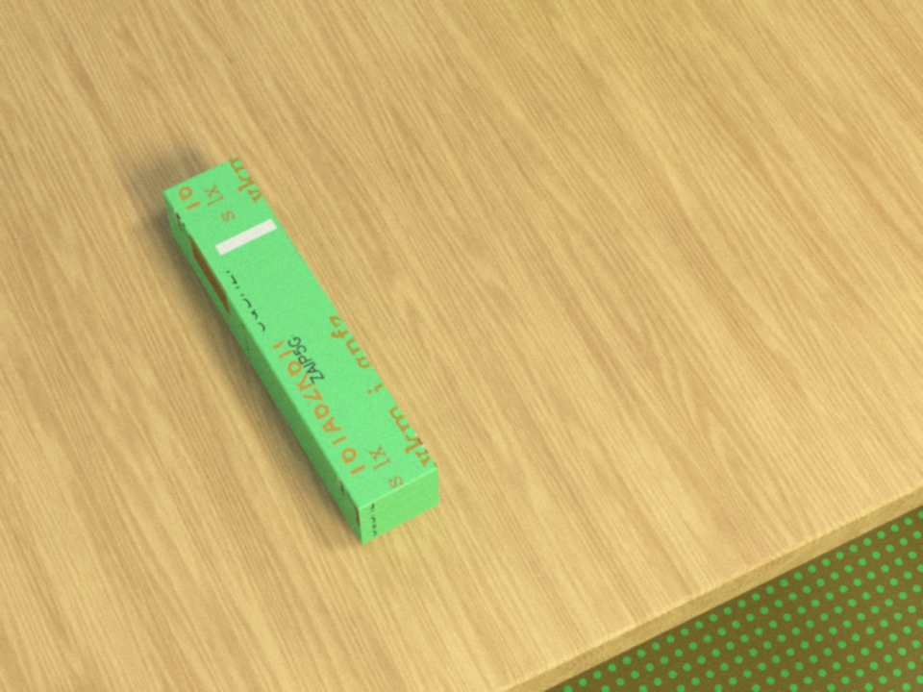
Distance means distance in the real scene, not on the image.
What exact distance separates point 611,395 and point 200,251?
208 millimetres

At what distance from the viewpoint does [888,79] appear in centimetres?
106.5

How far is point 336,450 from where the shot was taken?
0.92 m

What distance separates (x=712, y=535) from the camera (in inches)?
36.93

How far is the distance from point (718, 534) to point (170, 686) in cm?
25.9

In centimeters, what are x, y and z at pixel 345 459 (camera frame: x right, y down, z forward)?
(-5.2, 5.1, 91.3)

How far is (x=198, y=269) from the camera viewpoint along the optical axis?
995mm

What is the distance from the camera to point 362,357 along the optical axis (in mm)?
939

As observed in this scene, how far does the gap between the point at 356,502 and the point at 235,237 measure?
0.15 m

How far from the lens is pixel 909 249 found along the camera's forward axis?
1.01m

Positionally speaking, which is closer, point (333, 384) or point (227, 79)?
point (333, 384)

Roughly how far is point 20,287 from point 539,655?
0.32m

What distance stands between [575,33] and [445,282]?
0.17 m

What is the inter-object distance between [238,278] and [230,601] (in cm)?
15.3

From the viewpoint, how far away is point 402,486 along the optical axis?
907mm

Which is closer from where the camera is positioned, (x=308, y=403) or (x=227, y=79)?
(x=308, y=403)

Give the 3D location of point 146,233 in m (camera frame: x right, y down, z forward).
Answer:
(-0.158, -0.057, 1.019)

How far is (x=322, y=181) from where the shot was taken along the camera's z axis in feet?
3.39

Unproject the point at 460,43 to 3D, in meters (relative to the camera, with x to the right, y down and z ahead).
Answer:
(-0.001, -0.160, 1.077)

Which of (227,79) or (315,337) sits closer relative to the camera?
(315,337)

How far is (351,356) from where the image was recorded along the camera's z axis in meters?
0.94
